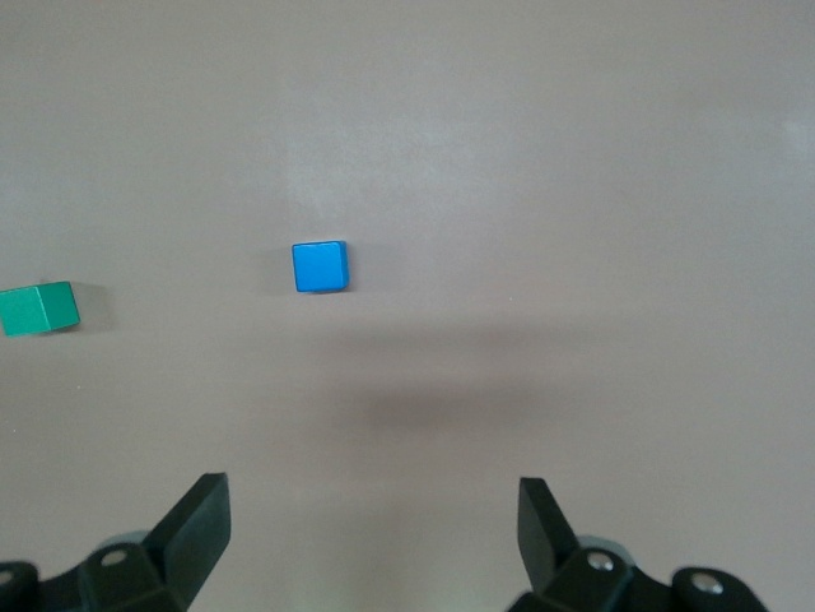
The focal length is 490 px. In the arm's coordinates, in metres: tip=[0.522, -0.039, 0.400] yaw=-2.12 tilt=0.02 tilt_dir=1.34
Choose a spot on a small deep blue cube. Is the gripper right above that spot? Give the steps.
Small deep blue cube: at (321, 262)
Where the gripper would land: (404, 317)
Error right in the image ≈ -0.085 m
Error up in the image ≈ 0.065 m
Image right, in the arm's axes = (cos(yaw), sin(yaw)) = (cos(-2.12), sin(-2.12)) = (-0.522, -0.853)
Image up, in the arm's axes = (-sin(yaw), cos(yaw)) = (0.853, -0.522)
Move = error right × image right + error up × image up = -0.085 × (-0.522, -0.853) + 0.065 × (0.853, -0.522) = (0.100, 0.039) m
Target = tip + move = (0.522, -0.039) + (0.100, 0.039) = (0.622, 0.000) m
Length of the move = √(0.100² + 0.039²) = 0.107 m
Lined up (within 0.02 m)? 0.107 ≥ 0.02, so no
